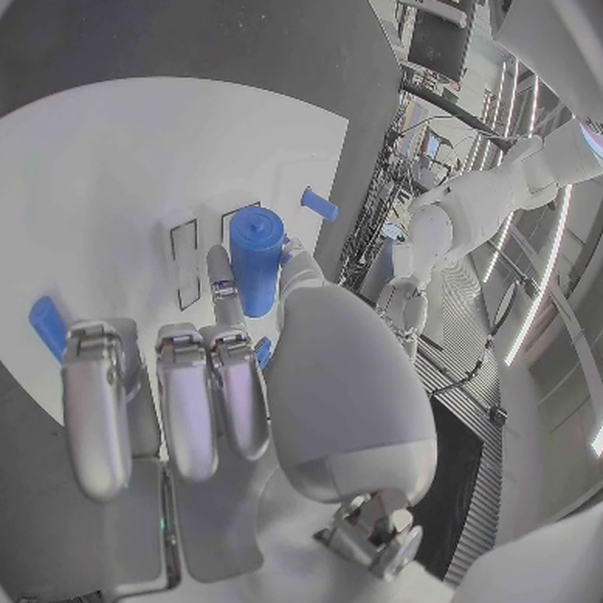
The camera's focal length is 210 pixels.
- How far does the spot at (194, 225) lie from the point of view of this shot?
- About 11.8 cm.
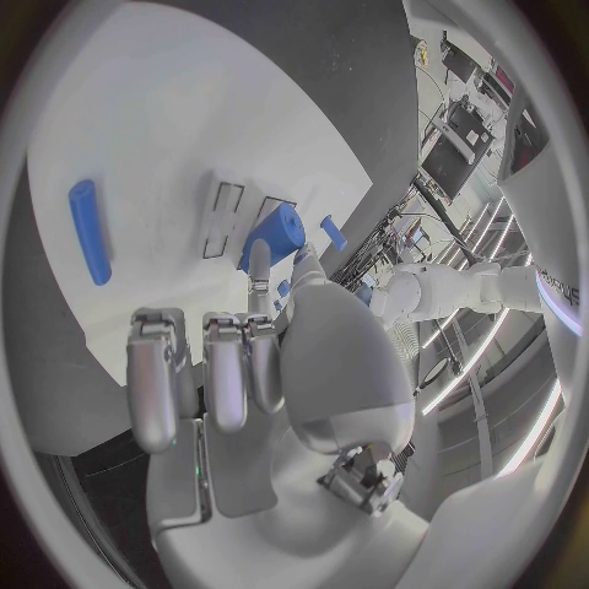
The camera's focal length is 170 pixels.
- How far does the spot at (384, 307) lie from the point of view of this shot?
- About 31.6 cm.
